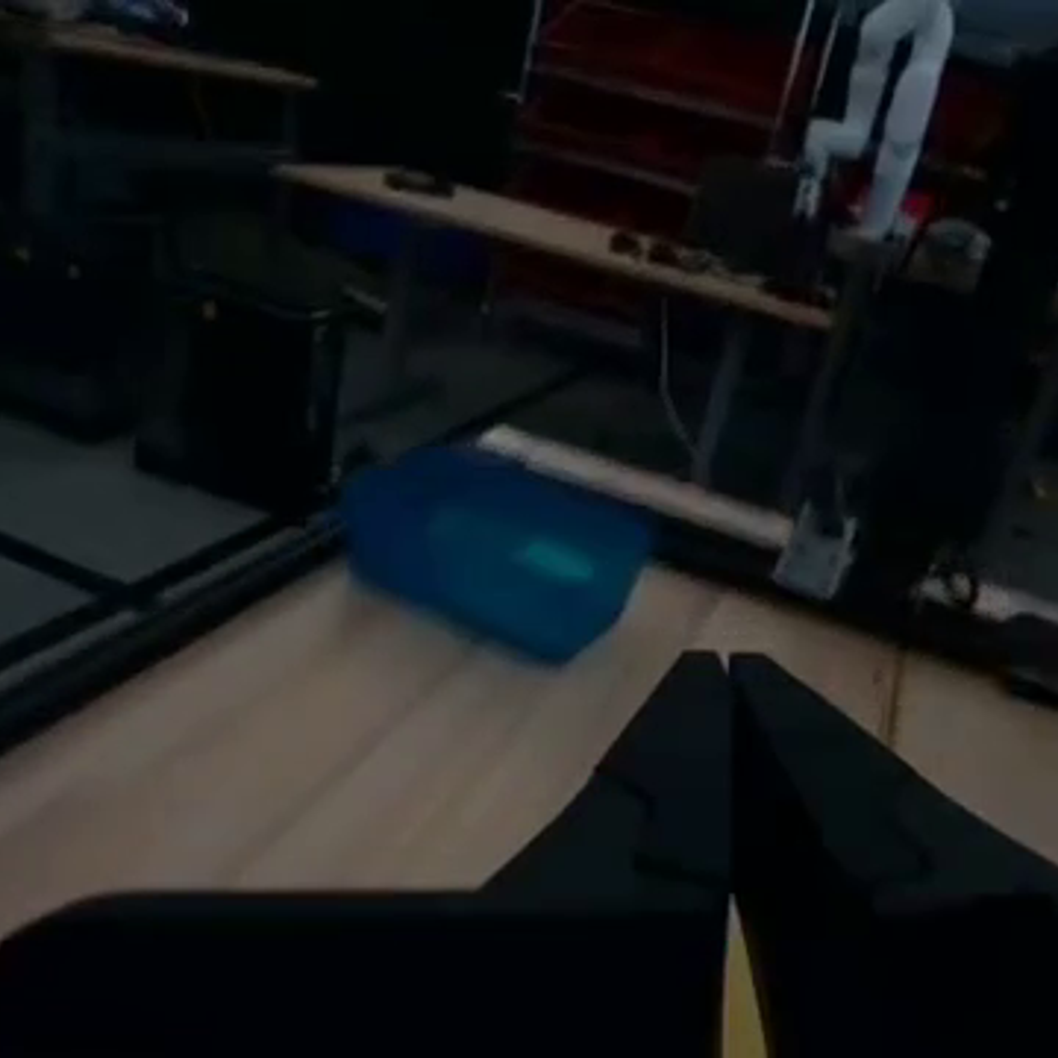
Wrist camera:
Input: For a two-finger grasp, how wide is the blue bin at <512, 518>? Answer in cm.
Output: Roughly 19.3 cm.
